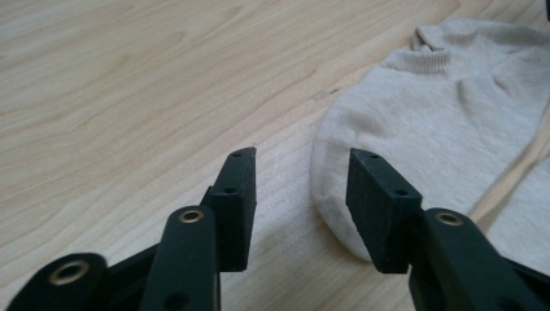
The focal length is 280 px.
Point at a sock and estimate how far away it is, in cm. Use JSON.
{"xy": [441, 109], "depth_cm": 15.5}
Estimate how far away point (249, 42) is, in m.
0.197
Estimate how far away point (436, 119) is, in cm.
15.1
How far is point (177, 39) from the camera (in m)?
0.204
